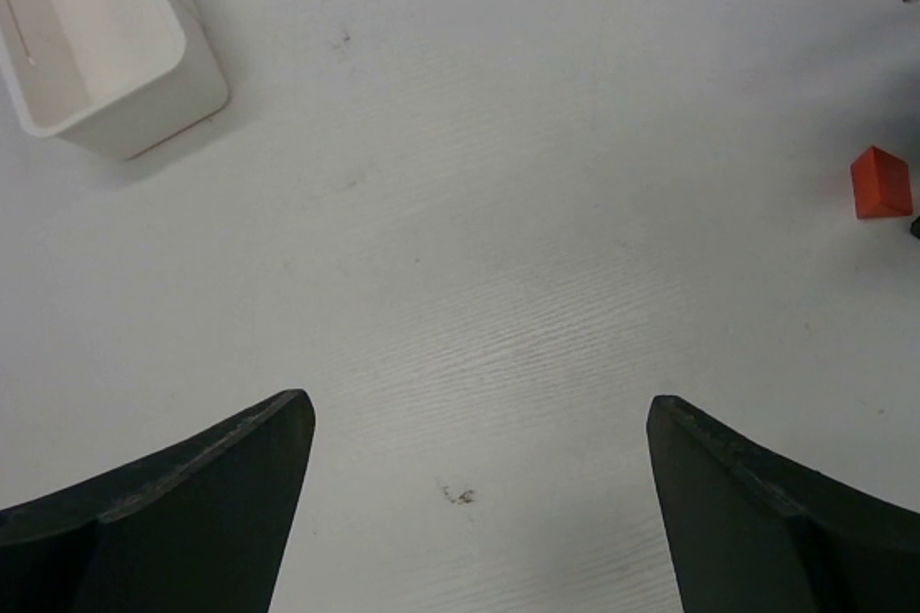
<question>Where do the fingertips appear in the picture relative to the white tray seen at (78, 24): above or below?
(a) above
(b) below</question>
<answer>b</answer>
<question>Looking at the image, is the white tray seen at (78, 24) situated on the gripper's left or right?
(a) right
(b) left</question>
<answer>b</answer>
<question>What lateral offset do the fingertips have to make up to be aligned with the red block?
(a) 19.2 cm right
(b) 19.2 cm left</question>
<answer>a</answer>
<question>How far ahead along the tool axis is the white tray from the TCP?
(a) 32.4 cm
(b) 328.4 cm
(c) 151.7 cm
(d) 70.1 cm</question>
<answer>a</answer>
